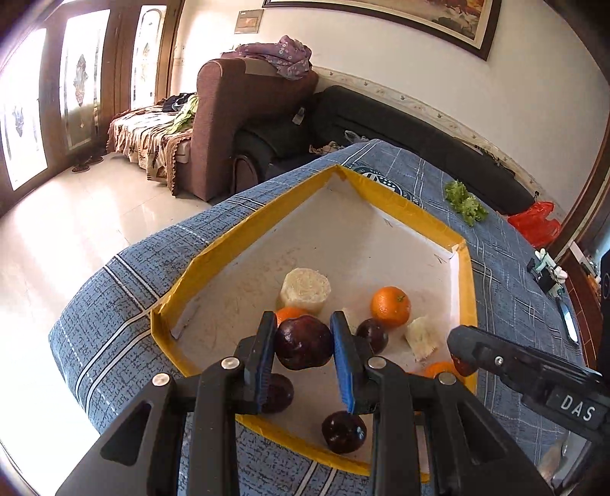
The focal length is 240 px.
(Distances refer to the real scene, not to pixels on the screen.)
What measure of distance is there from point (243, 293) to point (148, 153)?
1756 millimetres

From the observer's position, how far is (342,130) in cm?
138.4

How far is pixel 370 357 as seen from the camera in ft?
0.273

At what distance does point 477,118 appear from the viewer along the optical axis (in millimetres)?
1103

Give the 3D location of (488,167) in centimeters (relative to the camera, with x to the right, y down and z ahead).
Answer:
(124.0, -59.8, 112.5)

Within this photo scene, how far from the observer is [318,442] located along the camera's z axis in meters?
0.116

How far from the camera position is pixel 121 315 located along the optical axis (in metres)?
0.130

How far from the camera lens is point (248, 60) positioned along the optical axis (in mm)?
904

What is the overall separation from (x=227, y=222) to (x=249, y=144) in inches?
46.13

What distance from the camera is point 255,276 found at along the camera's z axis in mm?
199

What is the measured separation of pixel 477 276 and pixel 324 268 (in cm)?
27.6

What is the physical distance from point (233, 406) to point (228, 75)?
1.285 meters

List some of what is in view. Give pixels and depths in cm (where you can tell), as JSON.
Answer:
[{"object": "red plastic bag", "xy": [534, 223]}, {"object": "yellow-rimmed white tray", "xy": [244, 229], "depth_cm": 18.9}, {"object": "dark purple plum", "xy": [304, 342], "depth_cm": 10.2}]

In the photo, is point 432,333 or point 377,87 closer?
point 432,333

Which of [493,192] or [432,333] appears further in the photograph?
[493,192]

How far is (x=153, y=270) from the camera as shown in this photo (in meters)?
0.165

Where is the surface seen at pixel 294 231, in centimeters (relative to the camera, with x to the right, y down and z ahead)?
(-1.0, -2.7, 25.3)
